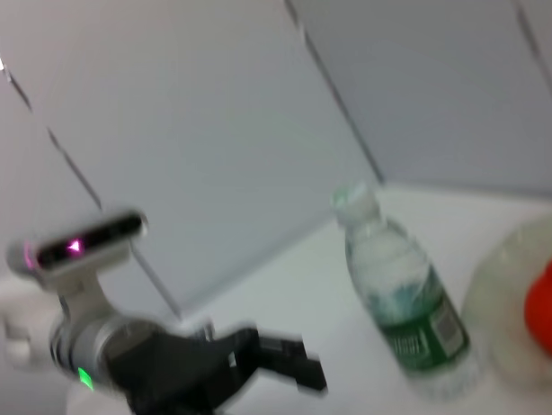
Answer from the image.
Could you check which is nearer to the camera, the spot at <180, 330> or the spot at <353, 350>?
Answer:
spot at <353, 350>
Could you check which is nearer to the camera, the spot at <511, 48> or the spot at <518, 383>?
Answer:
spot at <518, 383>
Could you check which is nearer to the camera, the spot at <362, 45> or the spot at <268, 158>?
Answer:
spot at <362, 45>
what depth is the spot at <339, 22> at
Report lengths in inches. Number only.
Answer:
29.9
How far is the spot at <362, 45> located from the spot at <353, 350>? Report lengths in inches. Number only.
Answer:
16.6
